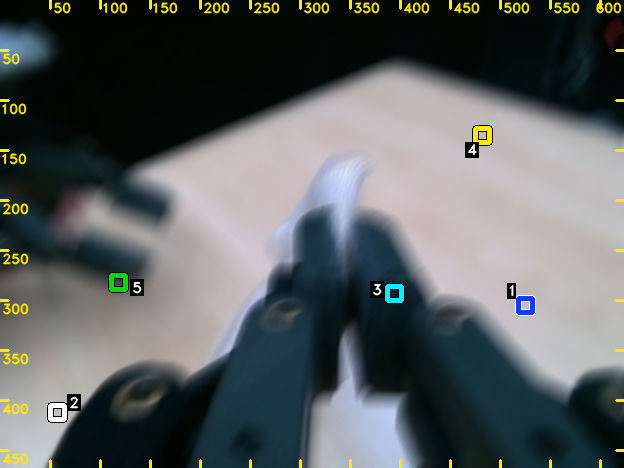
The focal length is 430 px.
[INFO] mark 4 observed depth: 39.9 centimetres.
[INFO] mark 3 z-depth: 7.2 centimetres.
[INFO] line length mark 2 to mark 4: 39.3 centimetres.
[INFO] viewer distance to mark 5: 22.9 centimetres.
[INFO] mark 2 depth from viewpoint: 22.6 centimetres.
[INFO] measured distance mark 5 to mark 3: 19.9 centimetres.
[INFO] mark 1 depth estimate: 25.7 centimetres.
